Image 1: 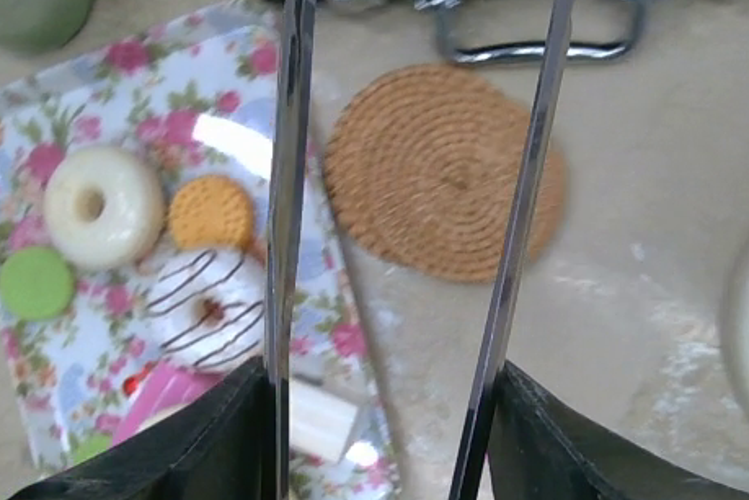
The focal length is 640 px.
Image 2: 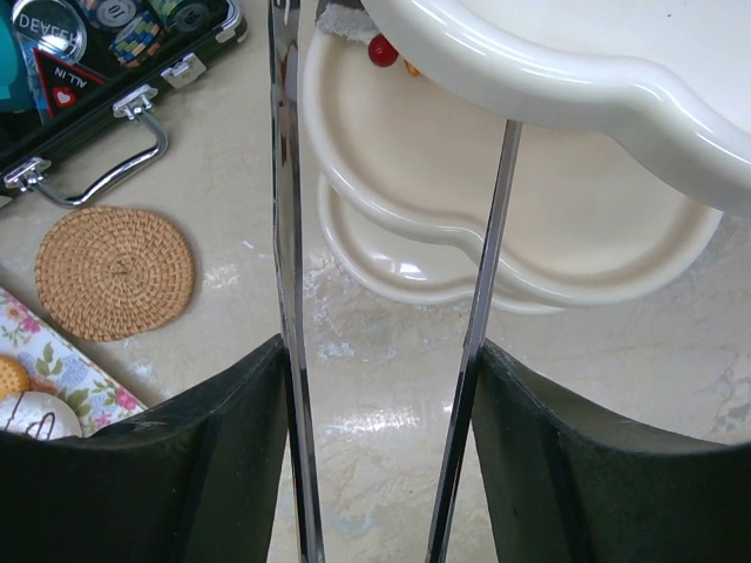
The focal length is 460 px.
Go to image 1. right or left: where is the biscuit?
left
